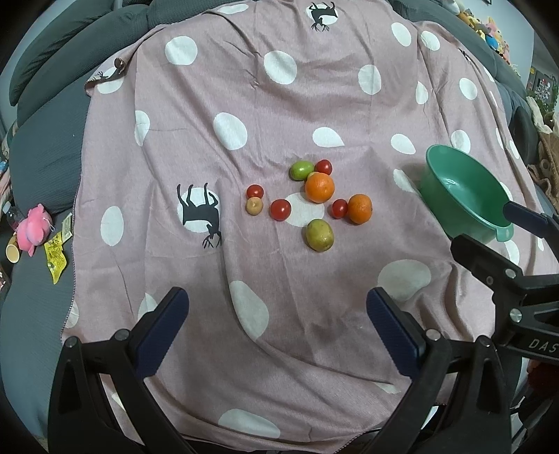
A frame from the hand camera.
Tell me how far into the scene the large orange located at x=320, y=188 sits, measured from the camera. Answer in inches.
Approx. 12.0 in.
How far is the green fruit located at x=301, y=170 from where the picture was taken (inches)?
Approx. 13.7 in.
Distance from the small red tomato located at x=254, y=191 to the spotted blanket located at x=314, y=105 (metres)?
Approx. 0.214 m.
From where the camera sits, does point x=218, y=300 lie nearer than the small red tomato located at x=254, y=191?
Yes.
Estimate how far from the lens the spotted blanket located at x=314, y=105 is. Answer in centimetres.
Approx. 36.4 cm.
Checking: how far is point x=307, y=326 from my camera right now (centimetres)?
Approx. 18.8 cm.
